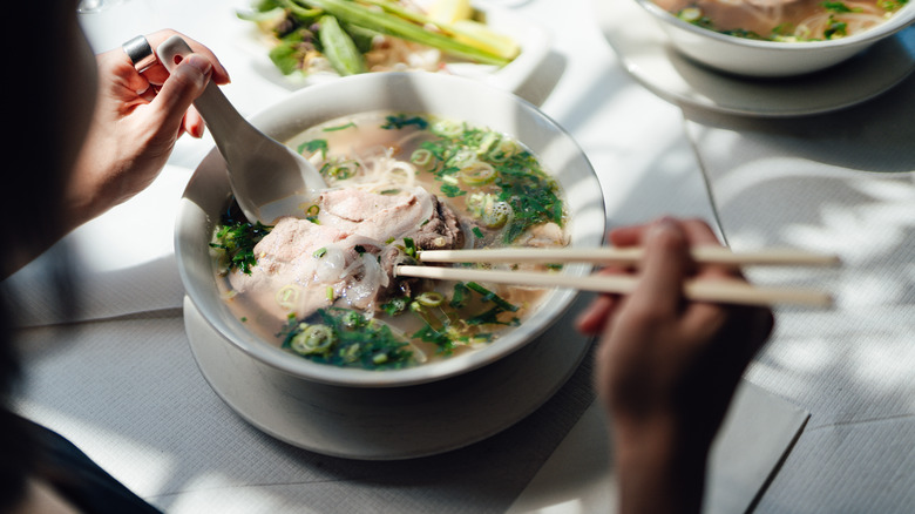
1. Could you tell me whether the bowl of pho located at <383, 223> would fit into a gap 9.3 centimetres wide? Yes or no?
no
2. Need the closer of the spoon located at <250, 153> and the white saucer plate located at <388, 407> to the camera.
the white saucer plate
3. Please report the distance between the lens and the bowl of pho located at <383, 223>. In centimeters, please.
50.0 centimetres
